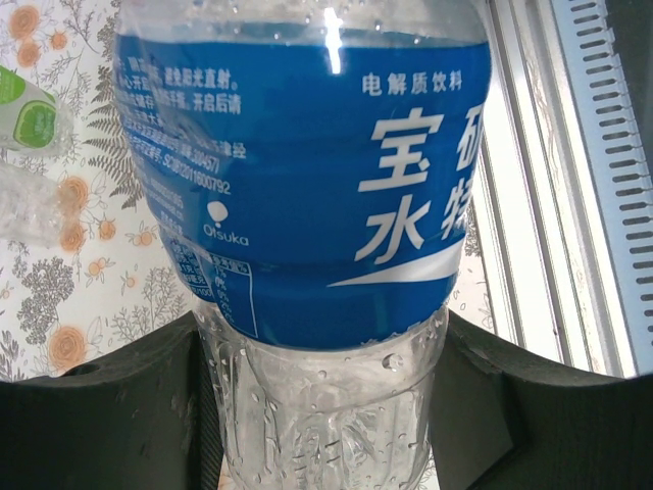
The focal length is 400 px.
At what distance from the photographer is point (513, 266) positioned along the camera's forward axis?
1.006 feet

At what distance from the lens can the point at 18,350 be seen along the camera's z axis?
0.383m

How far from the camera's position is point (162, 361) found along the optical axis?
0.079 meters

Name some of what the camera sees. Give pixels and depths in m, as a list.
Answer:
- bottle (306, 184): 0.058 m

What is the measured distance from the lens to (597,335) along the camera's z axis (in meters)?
0.289

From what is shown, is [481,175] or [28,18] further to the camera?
[28,18]

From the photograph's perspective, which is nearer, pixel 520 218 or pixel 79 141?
pixel 520 218

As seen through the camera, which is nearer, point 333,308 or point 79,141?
point 333,308

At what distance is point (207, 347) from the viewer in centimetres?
8.9

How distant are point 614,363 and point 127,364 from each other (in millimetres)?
330

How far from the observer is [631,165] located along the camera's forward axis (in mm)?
299

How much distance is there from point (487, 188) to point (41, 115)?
0.401 meters

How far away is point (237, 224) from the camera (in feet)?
0.206

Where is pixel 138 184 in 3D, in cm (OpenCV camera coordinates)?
(-17.7, -5.9, 38.1)

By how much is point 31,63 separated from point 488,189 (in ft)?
1.590

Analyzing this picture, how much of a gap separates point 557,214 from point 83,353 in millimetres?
428

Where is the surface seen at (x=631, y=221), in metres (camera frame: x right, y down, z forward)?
(0.230, -0.018, 0.294)

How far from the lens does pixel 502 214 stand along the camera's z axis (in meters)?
0.313
